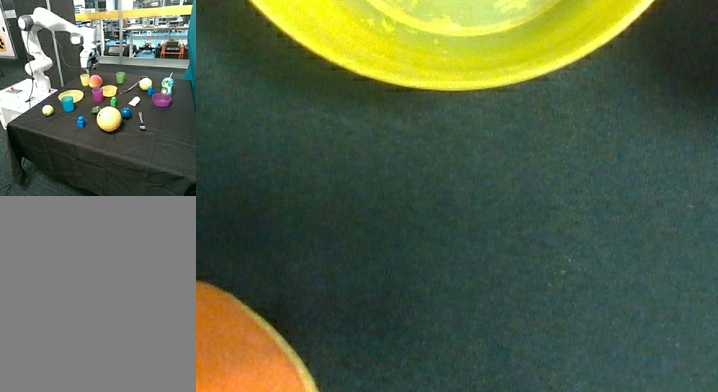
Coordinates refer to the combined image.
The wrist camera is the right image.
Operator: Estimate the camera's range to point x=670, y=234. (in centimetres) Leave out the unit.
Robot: 22
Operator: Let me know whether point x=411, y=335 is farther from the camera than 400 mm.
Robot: No.
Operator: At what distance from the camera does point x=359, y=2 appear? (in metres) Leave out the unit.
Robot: 0.22
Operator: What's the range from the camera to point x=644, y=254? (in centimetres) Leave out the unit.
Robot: 22
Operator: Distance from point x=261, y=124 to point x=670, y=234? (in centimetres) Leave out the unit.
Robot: 12
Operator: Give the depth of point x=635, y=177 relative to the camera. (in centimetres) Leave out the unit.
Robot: 22
